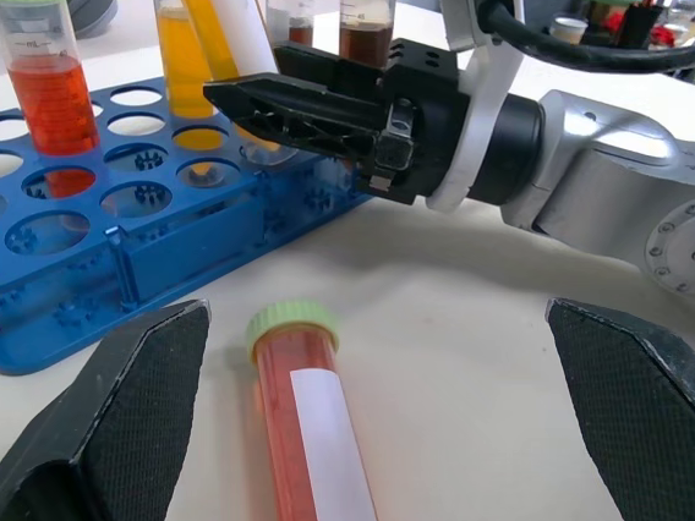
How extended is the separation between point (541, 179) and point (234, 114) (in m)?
0.133

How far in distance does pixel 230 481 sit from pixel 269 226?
0.129m

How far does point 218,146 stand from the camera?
0.845 ft

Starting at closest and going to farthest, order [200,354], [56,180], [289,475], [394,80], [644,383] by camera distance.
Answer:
1. [644,383]
2. [200,354]
3. [289,475]
4. [394,80]
5. [56,180]

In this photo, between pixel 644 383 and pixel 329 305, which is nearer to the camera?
pixel 644 383

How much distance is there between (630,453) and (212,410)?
0.144m

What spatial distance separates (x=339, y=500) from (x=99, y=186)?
0.160 m

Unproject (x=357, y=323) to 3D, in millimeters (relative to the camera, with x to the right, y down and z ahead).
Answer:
(5, 29, 221)

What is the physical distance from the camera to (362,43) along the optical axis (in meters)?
0.254

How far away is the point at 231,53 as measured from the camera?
199 mm

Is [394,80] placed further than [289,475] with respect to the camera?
Yes

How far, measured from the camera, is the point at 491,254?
268 mm

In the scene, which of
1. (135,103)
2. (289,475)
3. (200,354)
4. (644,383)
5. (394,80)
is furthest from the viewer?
(135,103)

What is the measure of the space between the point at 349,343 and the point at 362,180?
71 millimetres

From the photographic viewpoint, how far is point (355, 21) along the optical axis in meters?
0.248

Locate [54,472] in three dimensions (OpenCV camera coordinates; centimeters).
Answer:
(-3.4, 2.5, 5.4)

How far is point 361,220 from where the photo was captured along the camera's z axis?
0.285 metres

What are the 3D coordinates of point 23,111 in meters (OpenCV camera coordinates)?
(-0.144, -0.066, 0.211)

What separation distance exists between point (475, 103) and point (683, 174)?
0.295ft

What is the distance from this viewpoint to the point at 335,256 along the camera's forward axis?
0.258 metres

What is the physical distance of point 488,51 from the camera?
170 mm

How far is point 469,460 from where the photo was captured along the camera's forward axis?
0.173 m
